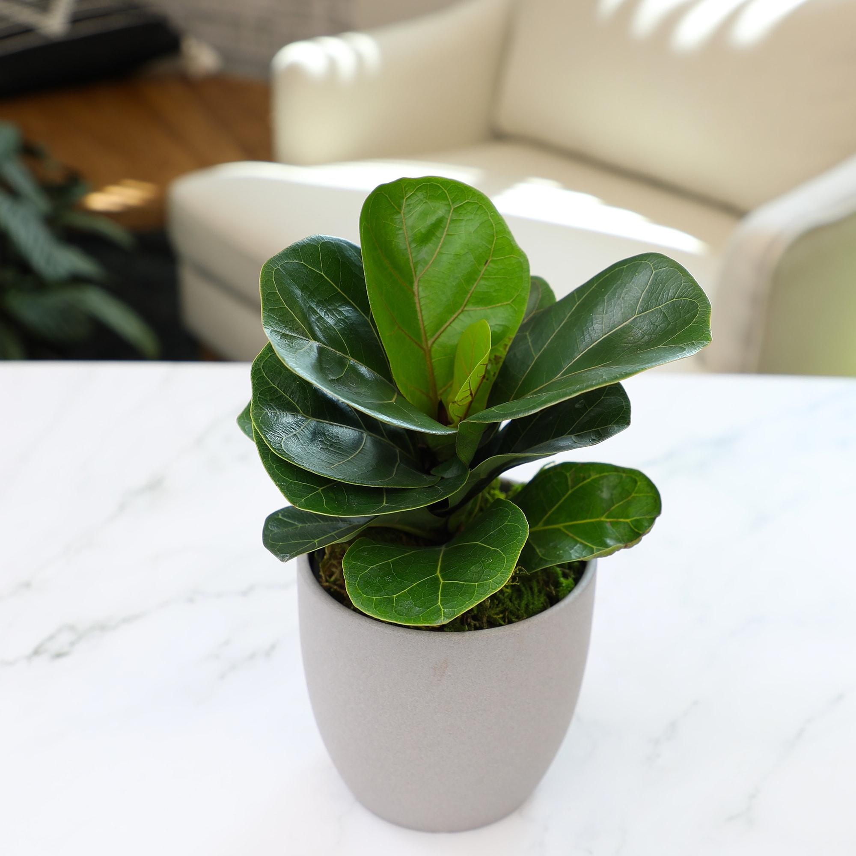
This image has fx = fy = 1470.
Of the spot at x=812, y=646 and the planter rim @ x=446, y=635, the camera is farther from the spot at x=812, y=646.
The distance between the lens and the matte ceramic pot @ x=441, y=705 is 67 cm.
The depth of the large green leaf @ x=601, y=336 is 67 cm.
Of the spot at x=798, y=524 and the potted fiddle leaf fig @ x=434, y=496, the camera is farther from the spot at x=798, y=524.
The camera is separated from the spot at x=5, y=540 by 96 cm.
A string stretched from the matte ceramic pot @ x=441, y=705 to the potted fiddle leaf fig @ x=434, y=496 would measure 10 cm.
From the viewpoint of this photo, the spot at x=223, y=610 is 90 cm away.
